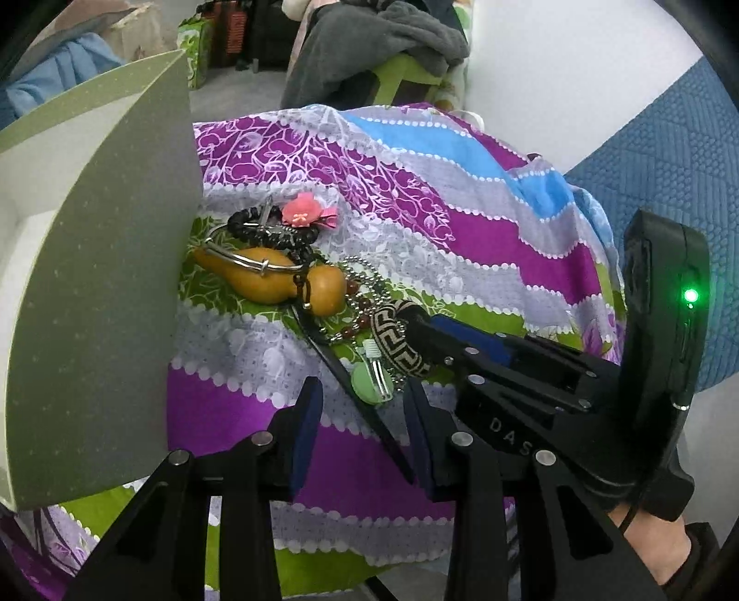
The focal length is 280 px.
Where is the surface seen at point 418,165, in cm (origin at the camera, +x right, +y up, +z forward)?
(5.4, 14.3, 25.3)

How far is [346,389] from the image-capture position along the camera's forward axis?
0.15 metres

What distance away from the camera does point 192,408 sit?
0.12 m

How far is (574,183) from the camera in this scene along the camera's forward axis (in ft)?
0.97

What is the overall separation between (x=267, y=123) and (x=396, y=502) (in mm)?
276

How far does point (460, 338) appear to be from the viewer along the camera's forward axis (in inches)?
6.30

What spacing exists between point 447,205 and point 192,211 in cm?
22.2

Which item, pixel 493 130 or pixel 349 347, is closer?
pixel 349 347

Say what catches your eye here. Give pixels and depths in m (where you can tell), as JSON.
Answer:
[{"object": "bracelet", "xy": [399, 342]}, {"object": "green pendant", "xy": [367, 386], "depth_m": 0.148}]

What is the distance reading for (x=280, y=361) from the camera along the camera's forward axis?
0.13 metres

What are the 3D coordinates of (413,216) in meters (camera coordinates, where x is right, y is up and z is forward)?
(0.041, 0.078, 0.227)

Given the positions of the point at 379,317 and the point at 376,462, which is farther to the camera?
the point at 379,317

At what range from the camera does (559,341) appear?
0.746 ft

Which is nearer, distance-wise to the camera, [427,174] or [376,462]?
[376,462]

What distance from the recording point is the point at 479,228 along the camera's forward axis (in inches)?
9.90

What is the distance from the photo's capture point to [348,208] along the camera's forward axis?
0.653ft

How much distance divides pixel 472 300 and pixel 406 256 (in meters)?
0.06

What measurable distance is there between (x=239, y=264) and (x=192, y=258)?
0.171 feet
